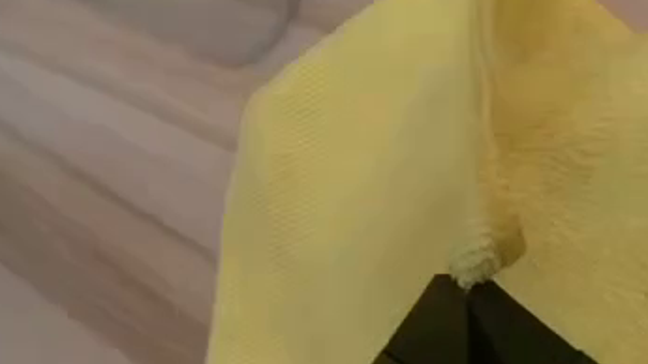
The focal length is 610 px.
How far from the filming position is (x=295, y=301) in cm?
19.6

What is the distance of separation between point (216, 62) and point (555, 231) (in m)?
0.158

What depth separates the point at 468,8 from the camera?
0.530 feet

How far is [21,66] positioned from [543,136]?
0.828 ft

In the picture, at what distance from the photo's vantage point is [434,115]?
0.164 metres

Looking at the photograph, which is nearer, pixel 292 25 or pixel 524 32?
pixel 524 32

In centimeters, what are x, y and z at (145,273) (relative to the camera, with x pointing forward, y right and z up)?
(25.2, -6.9, -3.6)

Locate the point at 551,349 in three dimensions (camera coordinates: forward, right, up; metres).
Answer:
(0.071, 0.028, -0.021)

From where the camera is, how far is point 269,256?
20.3cm

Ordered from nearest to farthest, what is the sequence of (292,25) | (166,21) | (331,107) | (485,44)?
1. (485,44)
2. (331,107)
3. (292,25)
4. (166,21)

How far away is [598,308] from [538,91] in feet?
0.209

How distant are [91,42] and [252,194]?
0.136 meters

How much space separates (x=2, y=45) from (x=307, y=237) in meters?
0.211

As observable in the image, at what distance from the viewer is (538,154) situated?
0.165m

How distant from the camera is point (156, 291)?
0.248 metres

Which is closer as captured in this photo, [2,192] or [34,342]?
[34,342]

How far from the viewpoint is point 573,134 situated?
0.535ft

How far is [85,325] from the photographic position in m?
0.259

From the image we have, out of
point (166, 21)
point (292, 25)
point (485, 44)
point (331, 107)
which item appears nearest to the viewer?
point (485, 44)

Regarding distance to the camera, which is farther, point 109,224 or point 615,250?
point 109,224

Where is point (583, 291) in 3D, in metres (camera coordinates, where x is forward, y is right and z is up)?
(0.160, 0.072, -0.031)

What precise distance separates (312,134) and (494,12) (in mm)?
66

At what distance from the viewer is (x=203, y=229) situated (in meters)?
0.245
